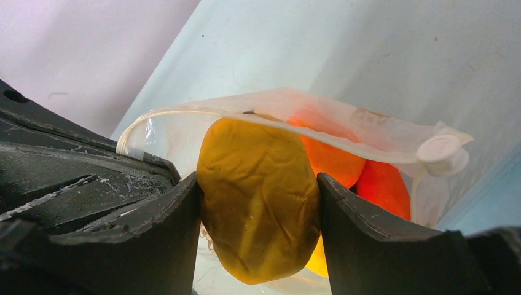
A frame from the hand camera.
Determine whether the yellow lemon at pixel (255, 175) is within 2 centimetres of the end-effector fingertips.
No

